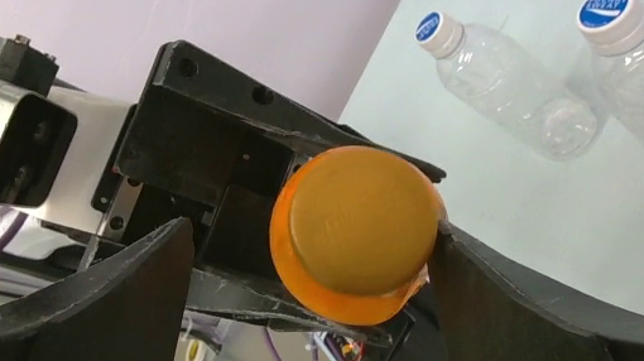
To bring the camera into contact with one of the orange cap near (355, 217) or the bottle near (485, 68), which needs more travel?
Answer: The bottle
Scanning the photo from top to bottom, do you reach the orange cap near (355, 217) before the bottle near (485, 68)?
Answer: No
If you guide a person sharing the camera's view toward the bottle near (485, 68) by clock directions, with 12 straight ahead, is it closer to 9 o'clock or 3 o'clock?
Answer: 3 o'clock
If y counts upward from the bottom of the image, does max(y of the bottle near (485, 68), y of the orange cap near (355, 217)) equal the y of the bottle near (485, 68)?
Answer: Yes
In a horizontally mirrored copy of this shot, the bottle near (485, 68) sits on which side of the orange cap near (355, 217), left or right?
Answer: Left
